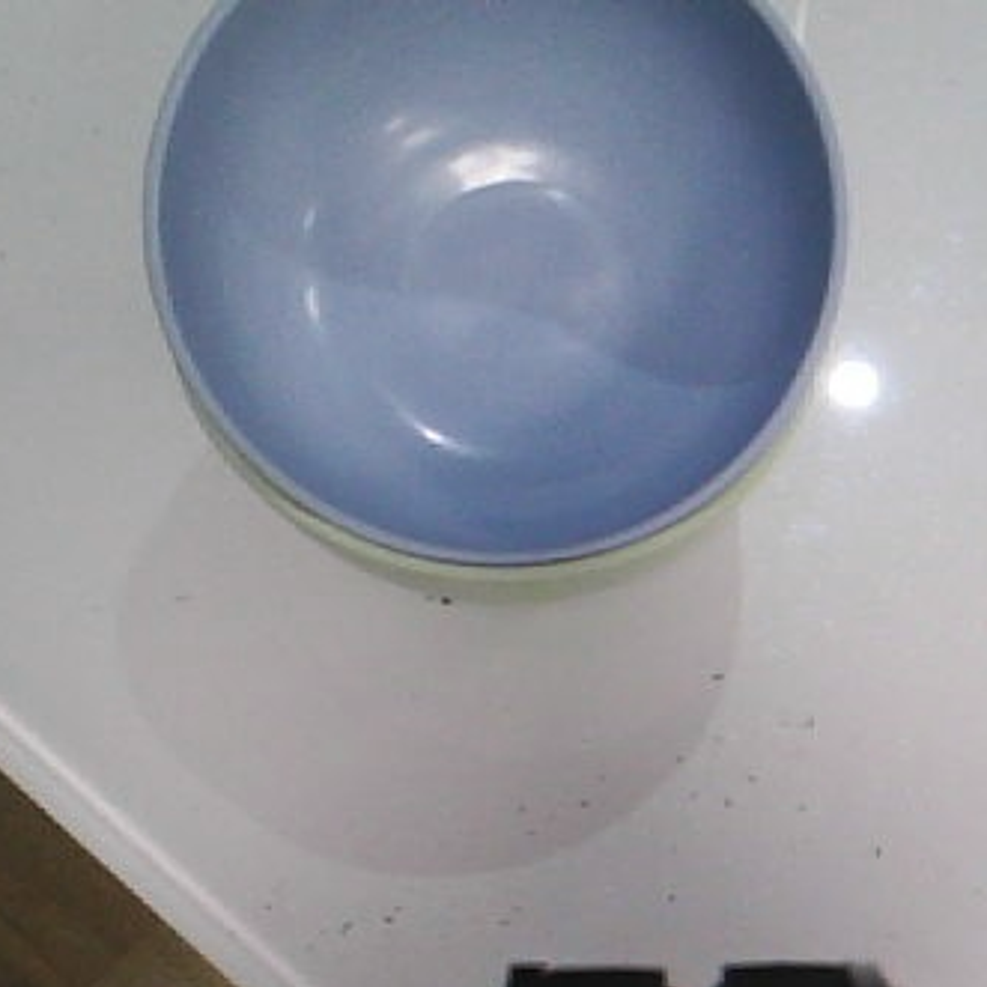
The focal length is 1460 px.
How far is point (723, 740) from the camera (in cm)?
33.1
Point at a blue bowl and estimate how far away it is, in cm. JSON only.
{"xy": [493, 260], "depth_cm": 34.1}
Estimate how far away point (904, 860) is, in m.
0.32
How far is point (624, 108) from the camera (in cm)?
32.9
